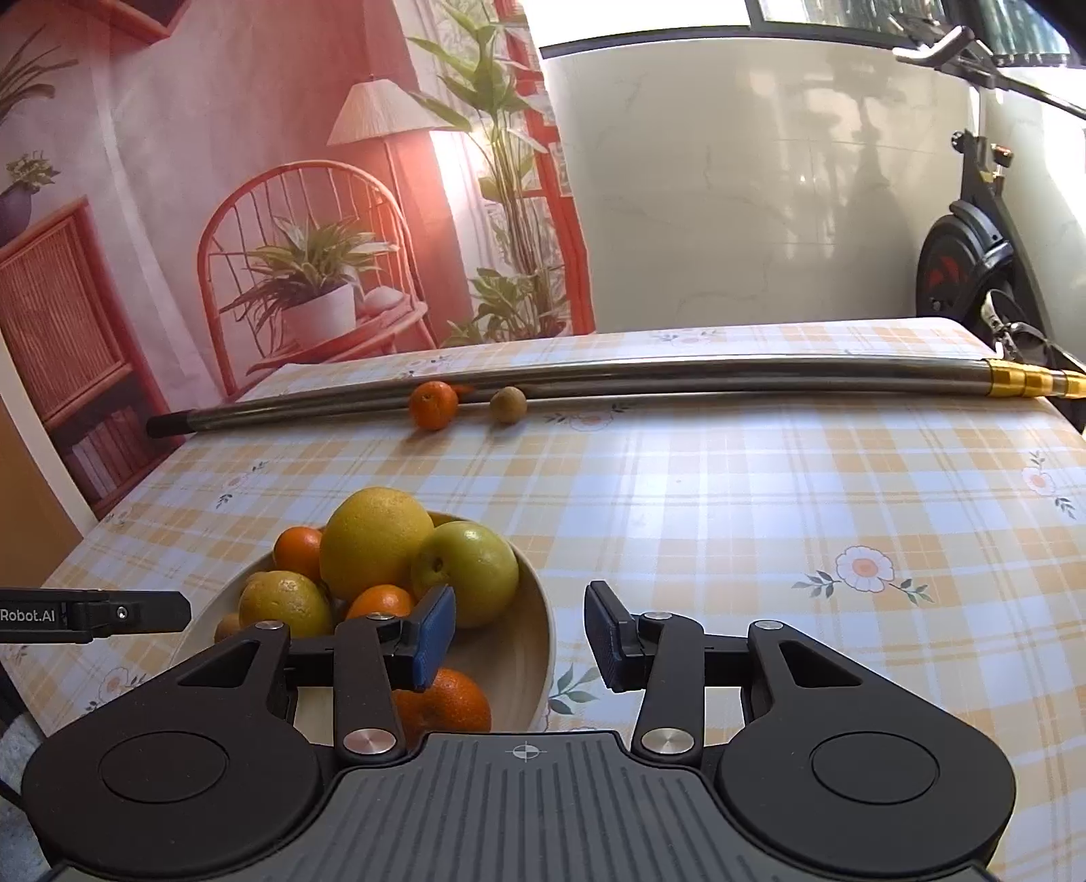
[request] Towing the green apple and the loose tangerine @ (433,406) away from the lens together, is the green apple the trailing one?
[reply] Yes.
[request] Printing this photo line by line beginning at the top, would the green apple start printing earlier than the loose kiwi?
[reply] No.
